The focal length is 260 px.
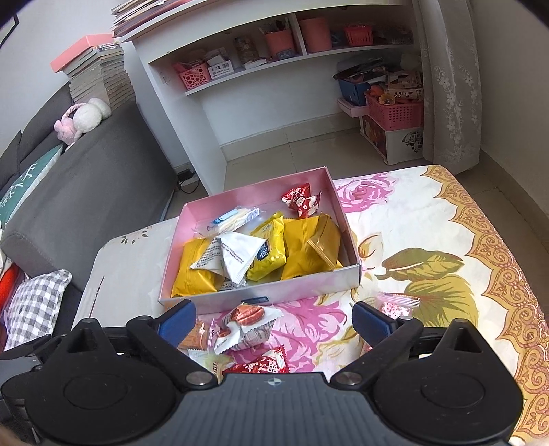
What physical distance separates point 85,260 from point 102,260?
0.136 m

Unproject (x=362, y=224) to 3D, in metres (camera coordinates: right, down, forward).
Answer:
(0.124, -0.027, 0.353)

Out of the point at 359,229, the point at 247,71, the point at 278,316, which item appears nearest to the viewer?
the point at 278,316

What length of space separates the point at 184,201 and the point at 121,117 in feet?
1.600

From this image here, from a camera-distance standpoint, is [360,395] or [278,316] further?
[278,316]

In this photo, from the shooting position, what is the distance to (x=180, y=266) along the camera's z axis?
0.335 m

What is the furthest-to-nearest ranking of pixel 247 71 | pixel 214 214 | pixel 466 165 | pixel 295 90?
pixel 295 90 > pixel 247 71 > pixel 466 165 > pixel 214 214

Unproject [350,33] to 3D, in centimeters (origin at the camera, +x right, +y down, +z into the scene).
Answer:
(28.6, -80.5, 70.3)

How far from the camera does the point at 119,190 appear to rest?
0.735 metres

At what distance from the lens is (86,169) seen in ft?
1.920

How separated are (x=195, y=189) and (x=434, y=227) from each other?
3.509 feet

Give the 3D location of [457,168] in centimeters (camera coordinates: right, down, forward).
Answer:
(62.2, -25.5, 68.8)

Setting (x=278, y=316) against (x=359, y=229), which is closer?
(x=278, y=316)

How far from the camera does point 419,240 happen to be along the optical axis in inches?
12.08

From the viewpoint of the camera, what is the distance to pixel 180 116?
30.04 inches

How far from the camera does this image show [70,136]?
617 mm

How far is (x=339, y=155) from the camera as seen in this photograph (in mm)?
1053

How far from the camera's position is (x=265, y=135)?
1190 millimetres

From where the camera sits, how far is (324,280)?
10.80 inches

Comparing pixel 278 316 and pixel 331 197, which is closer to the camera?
pixel 278 316

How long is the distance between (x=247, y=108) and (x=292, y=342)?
3.644 ft

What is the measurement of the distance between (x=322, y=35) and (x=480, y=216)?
859 mm

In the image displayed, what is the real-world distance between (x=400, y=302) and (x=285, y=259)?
0.469 feet
